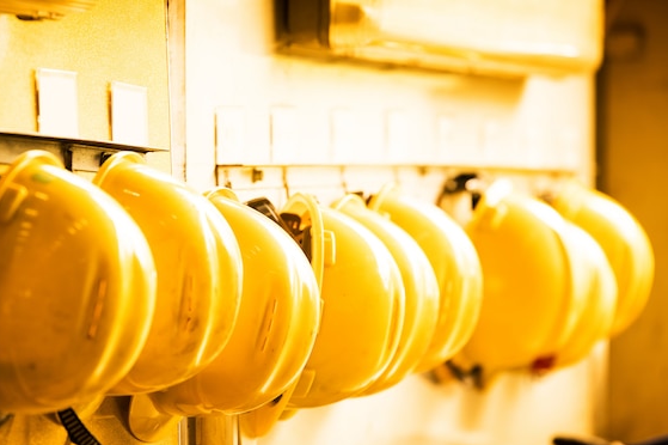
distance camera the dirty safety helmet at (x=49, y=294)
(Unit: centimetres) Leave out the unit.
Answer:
171.0
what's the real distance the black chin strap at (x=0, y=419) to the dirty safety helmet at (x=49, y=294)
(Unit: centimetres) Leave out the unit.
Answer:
19.5
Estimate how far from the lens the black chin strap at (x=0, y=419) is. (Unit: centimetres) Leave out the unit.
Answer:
183.1
